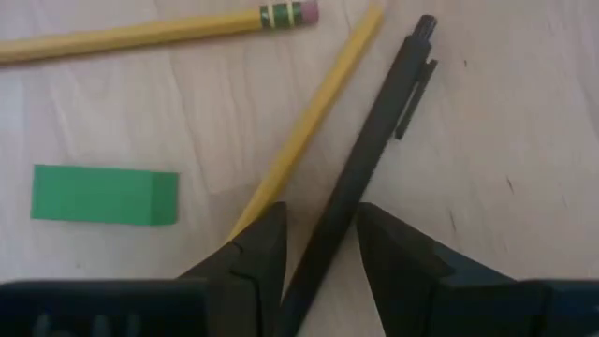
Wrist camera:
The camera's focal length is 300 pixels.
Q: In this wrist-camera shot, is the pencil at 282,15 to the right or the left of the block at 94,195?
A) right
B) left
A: A
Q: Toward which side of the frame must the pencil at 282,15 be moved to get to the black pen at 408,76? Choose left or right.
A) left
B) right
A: B
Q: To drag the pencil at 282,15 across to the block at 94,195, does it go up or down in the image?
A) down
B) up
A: A
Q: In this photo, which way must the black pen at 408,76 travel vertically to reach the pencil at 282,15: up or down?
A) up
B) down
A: A
